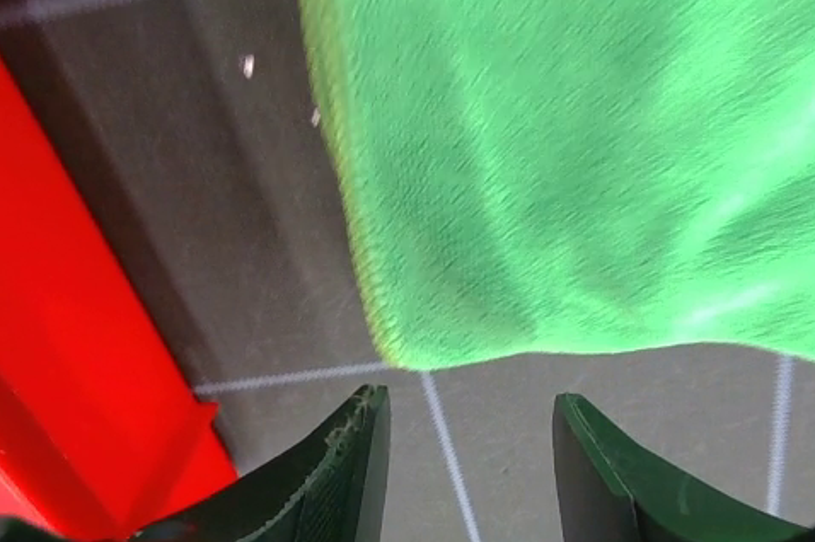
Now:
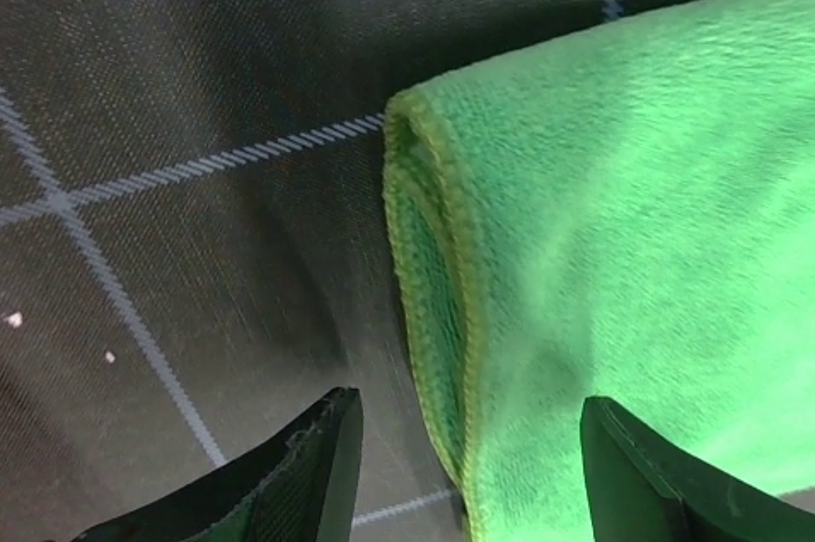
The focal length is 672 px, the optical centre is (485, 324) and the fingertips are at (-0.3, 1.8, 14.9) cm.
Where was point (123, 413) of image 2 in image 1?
[316, 178]
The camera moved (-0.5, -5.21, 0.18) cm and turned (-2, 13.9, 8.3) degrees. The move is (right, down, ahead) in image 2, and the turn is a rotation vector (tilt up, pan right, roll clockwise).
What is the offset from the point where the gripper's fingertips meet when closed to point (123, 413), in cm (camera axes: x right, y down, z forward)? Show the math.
Same point in image 1: (316, 178)
Lens distortion: small
With the camera's turn undone = (316, 178) rotated by (2, -13.9, -8.3) degrees = (101, 178)
Shift in y = 178 − 413 = -235 px
Pixels from centre = 178 − 324 = -146 px
Depth = (focal length × move down − pixels from centre × move ahead) / shift = (672 × (-5.21) − (-146) × 0.18) / (-235) = (-3501.12 − (-26.28)) / (-235) = -3474.84 / (-235) = 14.8 cm
Right of the camera = (x − centre x) × depth / focal length = (123 − 485) × 14.8 / 672 = -8.0 cm
Down from the camera = (y − centre y) × depth / focal length = (413 − 324) × 14.8 / 672 = 2.0 cm
Offset = (right, down, depth) − fingertips = (-8.0, 2.0, 14.8) − (-0.3, 1.8, 14.9) = (-7.7, 0.2, -0.1) cm
Between the fingers? no
